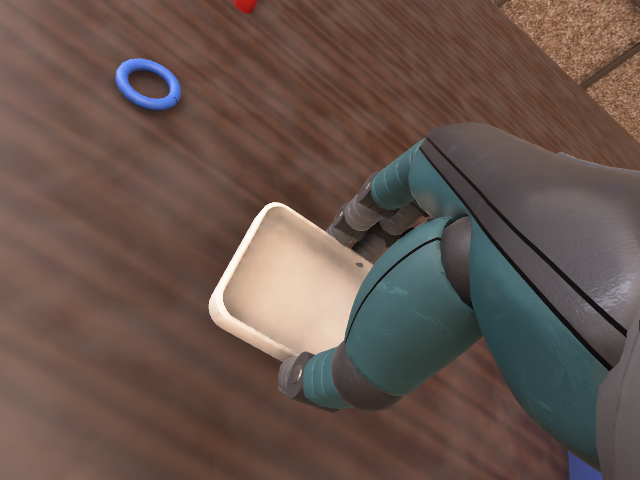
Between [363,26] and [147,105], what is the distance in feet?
1.058

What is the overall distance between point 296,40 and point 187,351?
325 mm

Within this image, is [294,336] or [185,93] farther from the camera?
[185,93]

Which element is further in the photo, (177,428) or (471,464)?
(471,464)

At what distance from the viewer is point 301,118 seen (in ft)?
1.190

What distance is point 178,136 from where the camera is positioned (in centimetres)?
28.7

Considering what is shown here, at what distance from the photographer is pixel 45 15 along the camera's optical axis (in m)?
0.274

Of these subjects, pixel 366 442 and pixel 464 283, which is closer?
pixel 464 283

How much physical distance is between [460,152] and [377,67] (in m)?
0.406

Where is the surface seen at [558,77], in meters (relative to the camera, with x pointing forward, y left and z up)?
(0.816, -0.479, 0.327)

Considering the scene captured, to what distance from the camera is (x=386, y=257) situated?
0.098 m

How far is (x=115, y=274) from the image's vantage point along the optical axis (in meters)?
0.226

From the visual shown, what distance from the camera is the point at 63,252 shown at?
8.56 inches

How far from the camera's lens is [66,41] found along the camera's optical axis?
0.274 m

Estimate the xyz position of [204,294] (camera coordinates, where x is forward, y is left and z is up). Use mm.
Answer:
(247, 70, -33)

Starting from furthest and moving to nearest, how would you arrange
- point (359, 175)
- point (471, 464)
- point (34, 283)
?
1. point (359, 175)
2. point (471, 464)
3. point (34, 283)

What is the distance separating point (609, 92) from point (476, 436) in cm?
192.0

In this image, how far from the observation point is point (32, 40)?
0.261m

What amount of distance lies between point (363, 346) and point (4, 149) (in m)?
0.235

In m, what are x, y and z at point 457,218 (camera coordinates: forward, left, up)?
(0.097, -0.033, 0.005)

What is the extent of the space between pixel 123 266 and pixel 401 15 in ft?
1.698

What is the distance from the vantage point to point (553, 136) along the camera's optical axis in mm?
661

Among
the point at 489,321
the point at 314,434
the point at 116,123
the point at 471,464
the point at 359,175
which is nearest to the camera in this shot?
the point at 489,321
